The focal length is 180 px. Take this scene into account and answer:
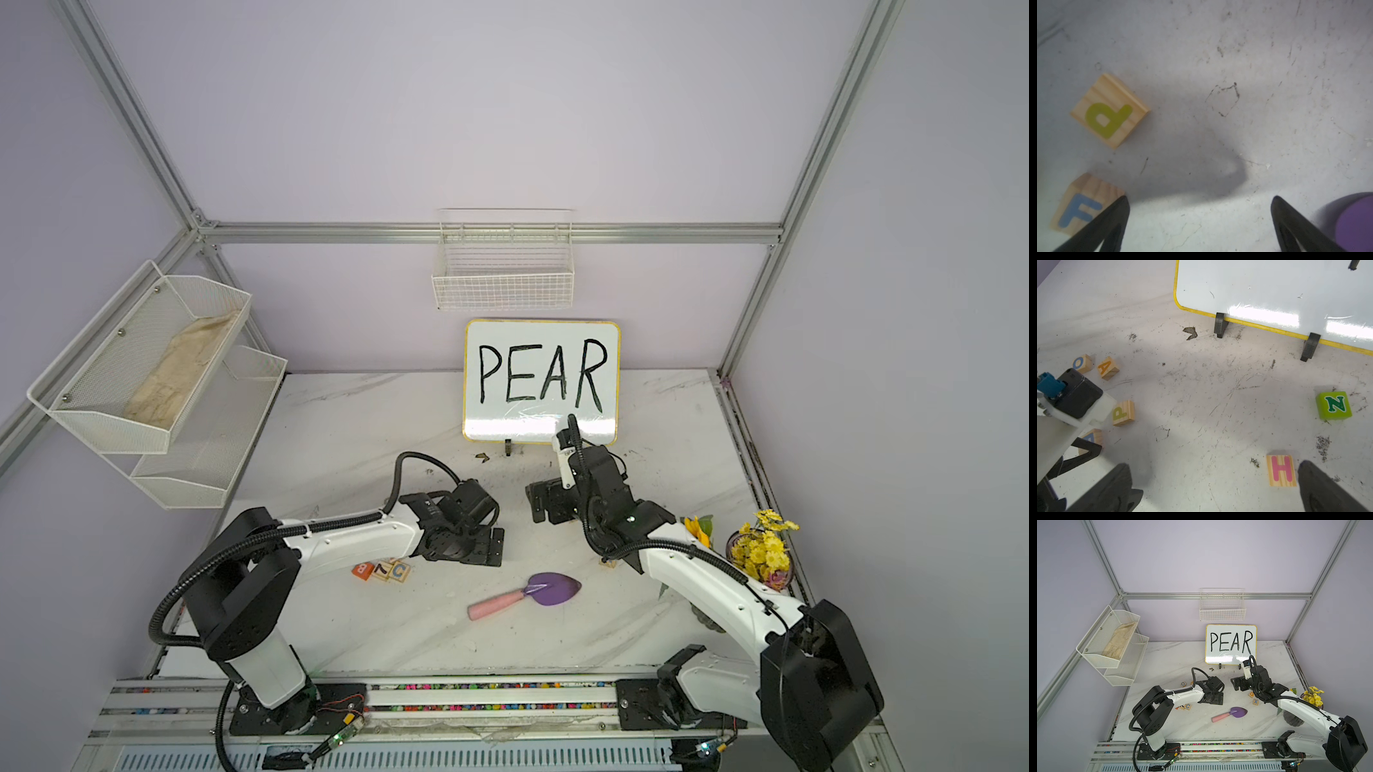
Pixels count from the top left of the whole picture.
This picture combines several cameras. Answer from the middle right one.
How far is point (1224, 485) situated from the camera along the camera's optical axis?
9.08 inches

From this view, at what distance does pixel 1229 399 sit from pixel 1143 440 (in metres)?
0.14

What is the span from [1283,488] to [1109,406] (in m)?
0.21

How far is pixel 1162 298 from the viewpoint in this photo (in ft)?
1.22

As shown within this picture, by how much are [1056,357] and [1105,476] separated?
1.364 feet

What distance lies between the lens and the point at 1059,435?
162mm

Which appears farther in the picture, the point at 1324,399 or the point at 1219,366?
the point at 1219,366

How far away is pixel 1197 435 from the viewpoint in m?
0.26

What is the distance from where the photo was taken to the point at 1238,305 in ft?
0.88

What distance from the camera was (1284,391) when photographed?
24.8 cm

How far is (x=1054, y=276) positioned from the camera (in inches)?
20.20

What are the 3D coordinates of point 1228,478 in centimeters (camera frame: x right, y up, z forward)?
(3.0, -10.8, 23.2)

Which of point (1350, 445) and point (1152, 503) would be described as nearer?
point (1350, 445)

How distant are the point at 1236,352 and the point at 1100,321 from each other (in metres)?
0.32

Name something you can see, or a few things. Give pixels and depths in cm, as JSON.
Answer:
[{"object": "whiteboard", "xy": [1262, 285], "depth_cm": 24.4}, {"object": "block", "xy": [1108, 368], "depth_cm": 32.2}]

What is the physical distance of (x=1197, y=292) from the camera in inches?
11.66

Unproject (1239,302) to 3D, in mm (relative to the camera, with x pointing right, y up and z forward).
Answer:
(54, 122, 266)

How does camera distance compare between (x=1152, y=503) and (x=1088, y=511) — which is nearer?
(x=1088, y=511)
